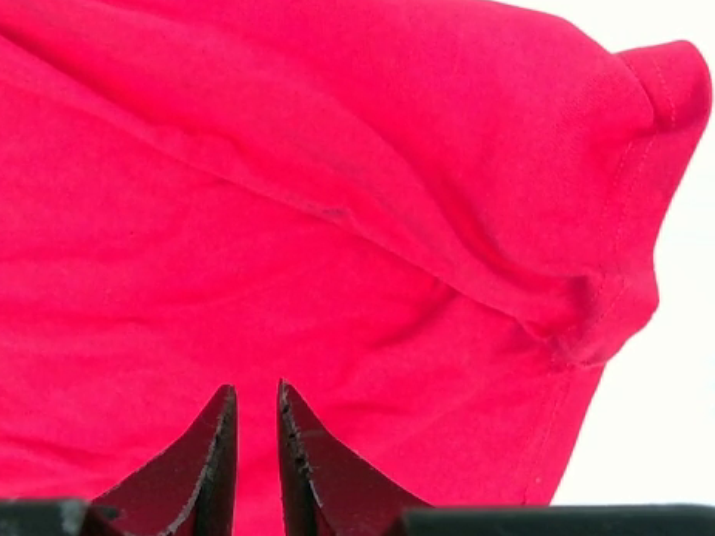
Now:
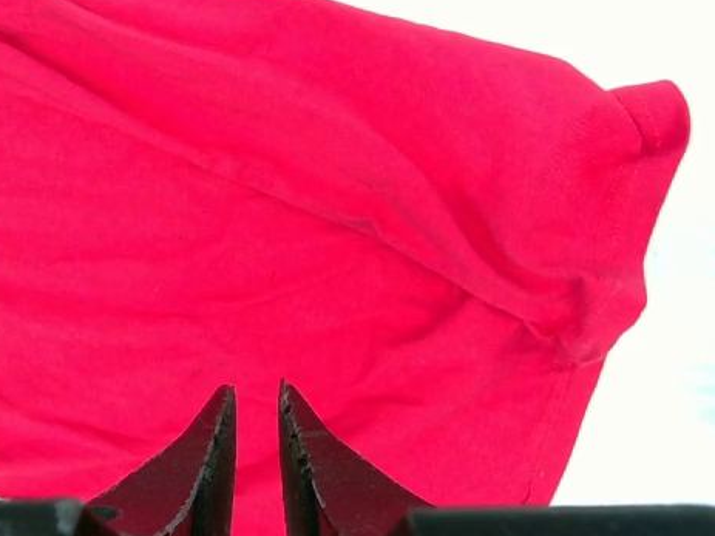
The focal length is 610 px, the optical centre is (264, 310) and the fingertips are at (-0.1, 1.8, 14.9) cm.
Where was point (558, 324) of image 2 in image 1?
[557, 324]
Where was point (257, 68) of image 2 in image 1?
[207, 35]
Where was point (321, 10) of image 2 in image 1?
out of view
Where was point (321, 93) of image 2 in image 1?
[284, 63]
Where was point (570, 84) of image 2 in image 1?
[572, 47]
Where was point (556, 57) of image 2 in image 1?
[556, 16]
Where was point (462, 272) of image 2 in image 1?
[449, 267]
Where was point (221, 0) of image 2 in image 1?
out of view
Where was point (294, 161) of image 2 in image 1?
[255, 143]
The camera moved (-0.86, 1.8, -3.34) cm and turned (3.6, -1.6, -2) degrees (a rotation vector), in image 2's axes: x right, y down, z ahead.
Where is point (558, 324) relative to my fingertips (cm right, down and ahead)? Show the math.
Same point in image 1: (557, 324)
Lens distortion: small
Corrected for the turn = (557, 324) rotated by (-3.6, 1.6, 2) degrees = (578, 374)
Parallax in y = 374 − 324 = 50 px
Pixels from centre = 374 − 310 = 64 px
Depth = (focal length × move down − pixels from centre × move ahead) / parallax = (610 × 1.8 − 64 × (-3.34)) / 50 = (1098 − (-213.76)) / 50 = 1311.76 / 50 = 26.2 cm
Right of the camera ≈ 12.8 cm
Down from the camera ≈ 0.6 cm
From the fingertips = (right, down, depth) − fingertips = (12.8, 0.6, 26.2) − (-0.1, 1.8, 14.9) = (12.9, -1.2, 11.3) cm
Between the fingers? no
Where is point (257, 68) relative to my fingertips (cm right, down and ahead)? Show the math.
Same point in image 1: (207, 35)
Lens distortion: small
Corrected for the turn = (207, 35) rotated by (-3.6, 1.6, 2) degrees = (234, 79)
Parallax in x = 234 − 257 = -23 px
Pixels from centre = 234 − 264 = -30 px
Depth = (focal length × move right − pixels from centre × move ahead) / parallax = (610 × (-0.86) − (-30) × (-3.34)) / (-23) = (-524.6 − 100.2) / (-23) = -624.8 / (-23) = 27.2 cm
Right of the camera = (x − centre x) × depth / focal length = (257 − 264) × 27.2 / 610 = -0.3 cm
Down from the camera = (y − centre y) × depth / focal length = (68 − 310) × 27.2 / 610 = -10.8 cm
From the fingertips = (right, down, depth) − fingertips = (-0.3, -10.8, 27.2) − (-0.1, 1.8, 14.9) = (-0.2, -12.6, 12.3) cm
Between the fingers? no
